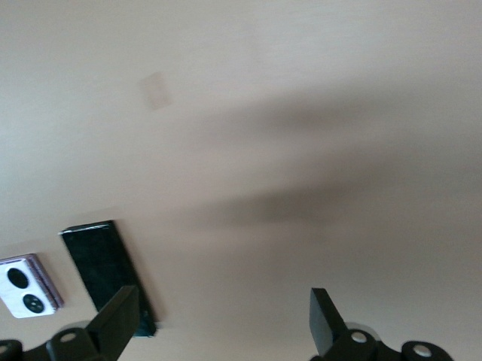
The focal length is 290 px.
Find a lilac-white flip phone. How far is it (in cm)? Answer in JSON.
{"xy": [26, 286], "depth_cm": 36.9}
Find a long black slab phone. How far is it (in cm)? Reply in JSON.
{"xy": [102, 271], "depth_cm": 34.1}
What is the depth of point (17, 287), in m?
0.373
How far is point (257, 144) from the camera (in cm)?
26.0
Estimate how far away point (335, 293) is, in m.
0.299
